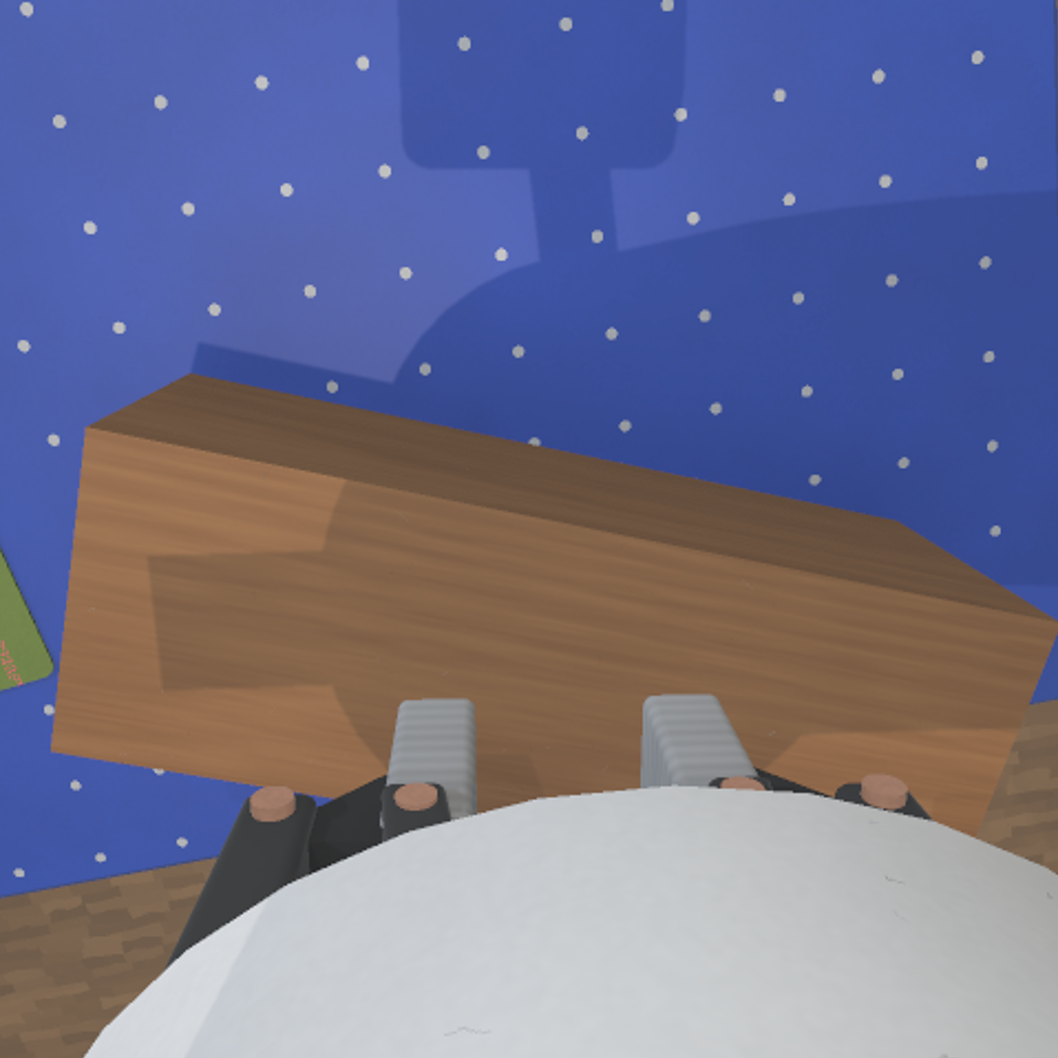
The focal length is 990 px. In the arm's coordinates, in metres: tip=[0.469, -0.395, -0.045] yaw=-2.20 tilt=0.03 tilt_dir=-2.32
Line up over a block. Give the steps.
Block: at (506, 599)
Where the gripper would land: (534, 659)
Gap right in the picture ≈ -0.005 m
Gap up in the picture ≈ 0.011 m
Picture right, in the arm's axes = (cos(yaw), sin(yaw)) = (cos(-2.20), sin(-2.20)) = (-0.589, -0.808)
Picture up, in the arm's axes = (-sin(yaw), cos(yaw)) = (0.808, -0.589)
Move = gap right × picture right + gap up × picture up = -0.005 × (-0.589, -0.808) + 0.011 × (0.808, -0.589) = (0.012, -0.002) m
New position = tip + move = (0.469, -0.395) + (0.012, -0.002) = (0.481, -0.397) m
Length of the move = √(0.012² + (-0.002)²) = 0.012 m
Lined up already (within 0.02 m)? 0.012 < 0.02, so yes
